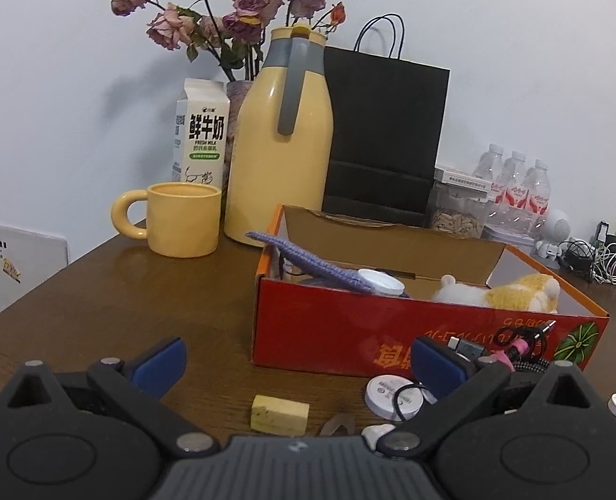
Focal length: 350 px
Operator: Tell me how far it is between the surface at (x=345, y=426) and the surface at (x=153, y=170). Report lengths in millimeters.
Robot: Between the surface at (x=345, y=426) and the surface at (x=153, y=170), the distance is 692 mm.
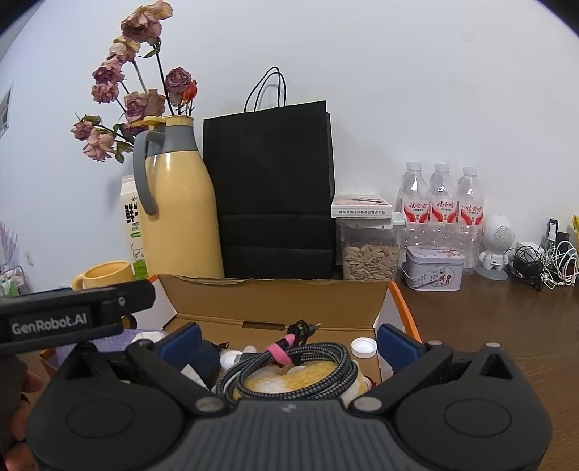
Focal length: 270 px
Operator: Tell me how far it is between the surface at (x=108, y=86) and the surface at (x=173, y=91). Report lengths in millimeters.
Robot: Between the surface at (x=108, y=86) and the surface at (x=173, y=91), the distance is 206 mm.
